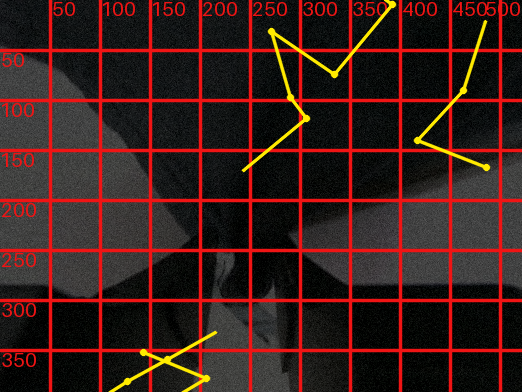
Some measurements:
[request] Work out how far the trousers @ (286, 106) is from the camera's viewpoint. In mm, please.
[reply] It's roughly 125 mm from the lens.
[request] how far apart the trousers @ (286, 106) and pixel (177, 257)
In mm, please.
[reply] 70 mm or so.
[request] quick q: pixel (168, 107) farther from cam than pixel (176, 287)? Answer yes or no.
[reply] yes
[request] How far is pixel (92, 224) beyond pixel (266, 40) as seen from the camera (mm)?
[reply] by 94 mm
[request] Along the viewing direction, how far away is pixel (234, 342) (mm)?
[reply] Its depth is about 255 mm.
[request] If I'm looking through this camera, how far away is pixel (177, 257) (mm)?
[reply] Depth: 103 mm.
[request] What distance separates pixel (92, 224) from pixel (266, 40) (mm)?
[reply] Best guess: 160 mm.
